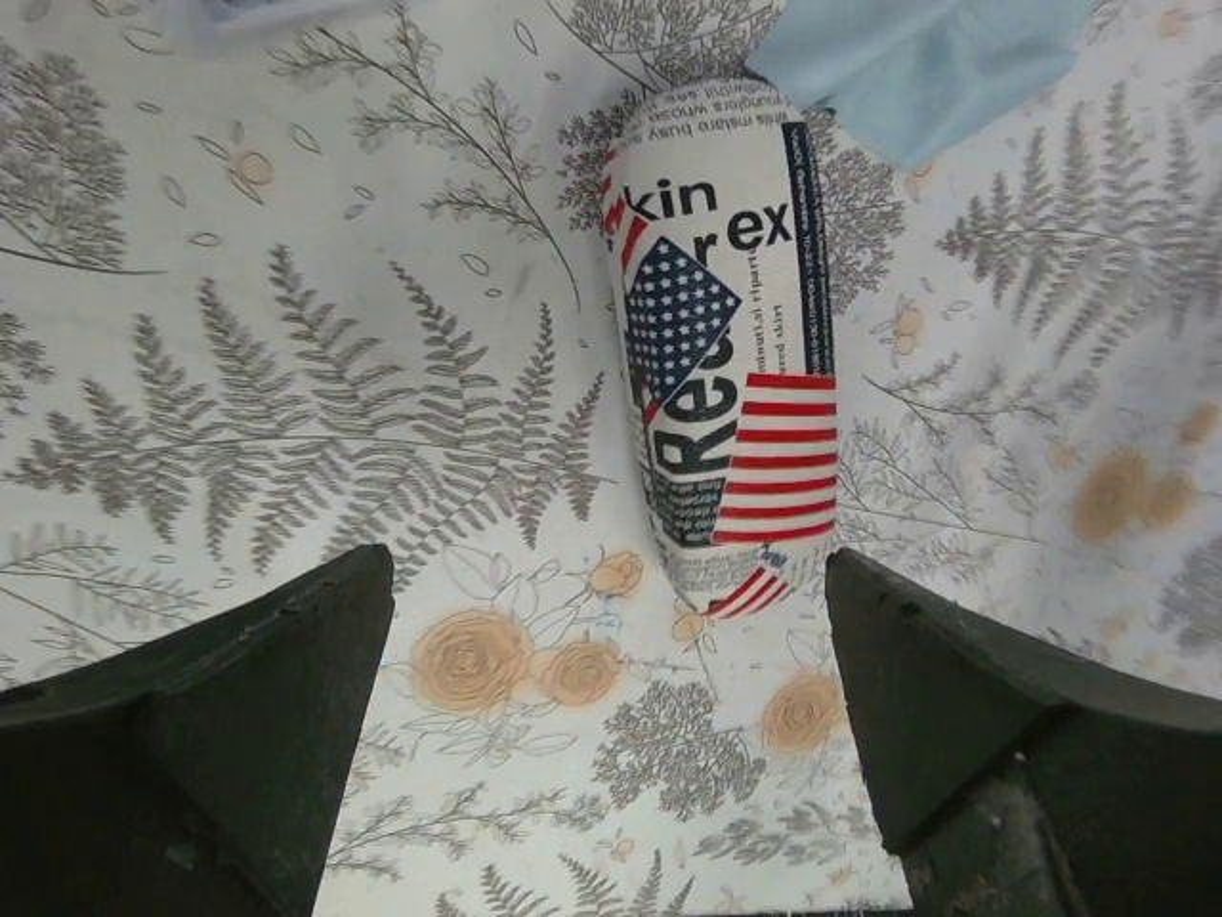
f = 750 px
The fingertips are 3.5 inches off the work surface.
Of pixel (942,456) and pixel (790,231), pixel (790,231) is higher.
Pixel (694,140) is 1.4 inches above the work surface.
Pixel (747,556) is 1.5 inches above the work surface.
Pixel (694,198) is 1.5 inches above the work surface.
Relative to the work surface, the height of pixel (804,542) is 1.3 inches.
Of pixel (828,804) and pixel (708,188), pixel (828,804) is lower.
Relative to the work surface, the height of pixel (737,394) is 1.6 inches.
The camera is 8.4 inches above the work surface.
